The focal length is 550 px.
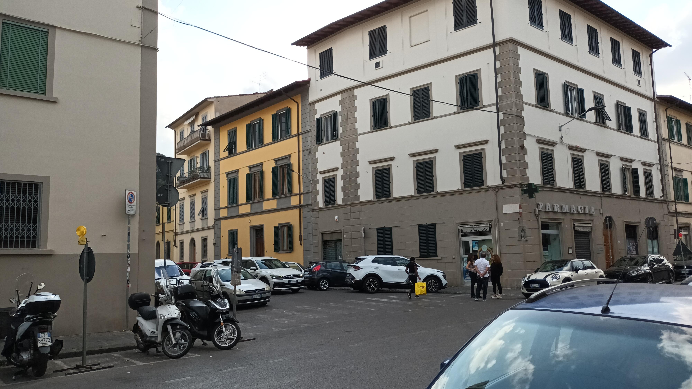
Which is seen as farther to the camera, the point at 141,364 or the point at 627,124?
the point at 627,124

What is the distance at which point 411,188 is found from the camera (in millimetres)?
26234

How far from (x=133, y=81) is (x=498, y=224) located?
1551 centimetres

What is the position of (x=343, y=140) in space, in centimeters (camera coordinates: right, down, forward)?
(-12, -294, 2966)

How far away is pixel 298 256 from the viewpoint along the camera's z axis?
31.9m

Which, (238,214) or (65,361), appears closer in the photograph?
(65,361)

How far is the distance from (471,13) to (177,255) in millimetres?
32176

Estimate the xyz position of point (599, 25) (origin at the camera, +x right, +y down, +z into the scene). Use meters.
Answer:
(13.34, -8.88, 28.80)

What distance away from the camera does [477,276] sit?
1934 centimetres

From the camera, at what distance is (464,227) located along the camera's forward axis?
79.6 ft

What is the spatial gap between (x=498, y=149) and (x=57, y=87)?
16842 millimetres

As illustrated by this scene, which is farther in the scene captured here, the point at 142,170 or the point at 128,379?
the point at 142,170

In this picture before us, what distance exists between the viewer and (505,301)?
18.6 metres

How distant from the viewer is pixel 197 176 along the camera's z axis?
40938mm

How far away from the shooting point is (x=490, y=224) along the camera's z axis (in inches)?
920

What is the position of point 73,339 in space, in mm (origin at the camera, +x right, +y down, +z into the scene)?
(-5731, 3058, 11516)

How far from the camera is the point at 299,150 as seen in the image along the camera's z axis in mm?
32438

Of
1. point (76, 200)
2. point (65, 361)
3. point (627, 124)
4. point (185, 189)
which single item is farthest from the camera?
point (185, 189)

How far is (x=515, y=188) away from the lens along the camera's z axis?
22.5 metres

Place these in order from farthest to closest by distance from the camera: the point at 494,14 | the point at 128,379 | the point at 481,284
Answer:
the point at 494,14, the point at 481,284, the point at 128,379

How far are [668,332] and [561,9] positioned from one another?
88.1 ft

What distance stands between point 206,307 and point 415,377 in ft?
16.0

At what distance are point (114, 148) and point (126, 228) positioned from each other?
1.94m
